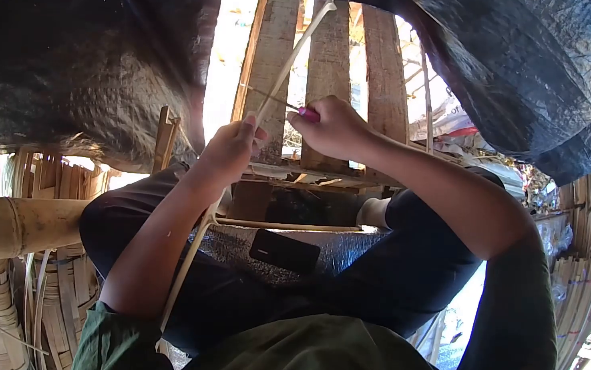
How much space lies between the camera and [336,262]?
58.5 centimetres

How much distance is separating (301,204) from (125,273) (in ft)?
1.971

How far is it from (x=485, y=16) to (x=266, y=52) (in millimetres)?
441

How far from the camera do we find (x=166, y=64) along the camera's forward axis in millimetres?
672

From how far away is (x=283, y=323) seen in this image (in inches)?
14.04

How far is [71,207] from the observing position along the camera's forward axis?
28.1 centimetres

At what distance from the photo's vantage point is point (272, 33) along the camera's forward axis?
17.24 inches

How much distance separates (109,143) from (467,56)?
0.890 metres

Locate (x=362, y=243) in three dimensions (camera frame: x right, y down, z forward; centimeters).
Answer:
(17.0, 15.0, 59.9)

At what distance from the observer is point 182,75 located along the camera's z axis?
723 millimetres

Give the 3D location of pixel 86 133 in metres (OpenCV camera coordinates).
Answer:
(-0.434, -0.096, 0.366)

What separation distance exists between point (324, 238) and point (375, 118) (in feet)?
1.010

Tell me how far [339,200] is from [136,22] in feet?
2.916

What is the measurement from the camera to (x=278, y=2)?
0.446 m

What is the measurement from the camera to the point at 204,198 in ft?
0.912

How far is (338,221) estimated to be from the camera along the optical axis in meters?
0.797

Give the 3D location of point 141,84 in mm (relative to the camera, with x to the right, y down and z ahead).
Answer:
(-409, -260, 522)

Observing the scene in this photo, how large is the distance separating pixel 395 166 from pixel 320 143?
0.309ft
